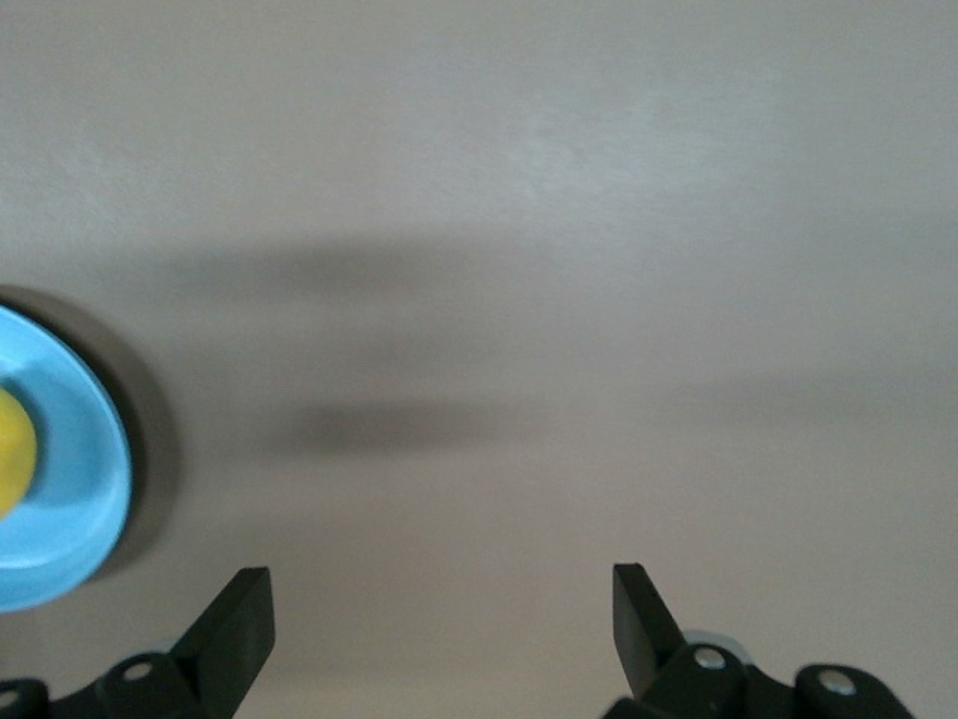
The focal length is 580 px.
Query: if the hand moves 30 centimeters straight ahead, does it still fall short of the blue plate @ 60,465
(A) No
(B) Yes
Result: A
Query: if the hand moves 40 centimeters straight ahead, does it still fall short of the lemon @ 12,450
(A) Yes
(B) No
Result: B
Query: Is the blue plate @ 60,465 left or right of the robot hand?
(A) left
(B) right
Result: A
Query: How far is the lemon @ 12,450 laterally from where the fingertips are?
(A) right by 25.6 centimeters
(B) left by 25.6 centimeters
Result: B
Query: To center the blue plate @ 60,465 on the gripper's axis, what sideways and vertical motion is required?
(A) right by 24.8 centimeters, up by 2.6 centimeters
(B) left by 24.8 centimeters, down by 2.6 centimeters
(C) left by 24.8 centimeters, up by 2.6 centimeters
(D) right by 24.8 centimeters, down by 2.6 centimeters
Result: B
